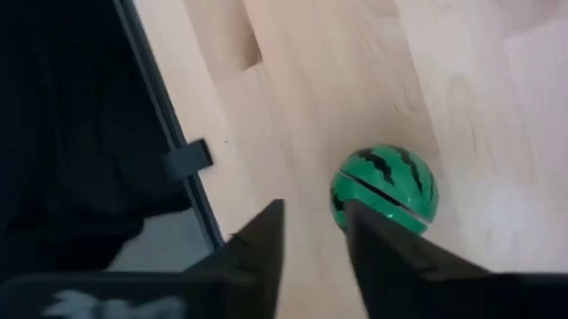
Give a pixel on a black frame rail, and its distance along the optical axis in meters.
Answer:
[168, 130], 0.208 meters

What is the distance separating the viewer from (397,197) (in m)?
0.124

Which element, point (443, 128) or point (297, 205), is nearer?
point (443, 128)

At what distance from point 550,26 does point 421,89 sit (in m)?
0.059

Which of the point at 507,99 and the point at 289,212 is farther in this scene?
the point at 289,212

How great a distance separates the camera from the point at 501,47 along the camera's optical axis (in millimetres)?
145

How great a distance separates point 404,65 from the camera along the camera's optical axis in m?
0.158

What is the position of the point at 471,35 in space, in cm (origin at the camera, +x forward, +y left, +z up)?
(14.7, -9.3, 6.1)

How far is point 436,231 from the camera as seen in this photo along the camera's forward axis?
0.176 m

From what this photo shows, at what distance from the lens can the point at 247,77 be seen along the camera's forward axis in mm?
183

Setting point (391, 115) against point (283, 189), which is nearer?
point (391, 115)

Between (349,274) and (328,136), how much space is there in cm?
9.4

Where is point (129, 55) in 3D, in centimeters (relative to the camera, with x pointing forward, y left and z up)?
(20.2, 10.6, 7.1)

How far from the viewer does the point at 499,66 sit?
0.483ft

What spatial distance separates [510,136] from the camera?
0.154 m

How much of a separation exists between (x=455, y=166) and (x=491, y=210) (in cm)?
3.2

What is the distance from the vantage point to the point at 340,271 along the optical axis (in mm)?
200

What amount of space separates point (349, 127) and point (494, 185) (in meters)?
0.084
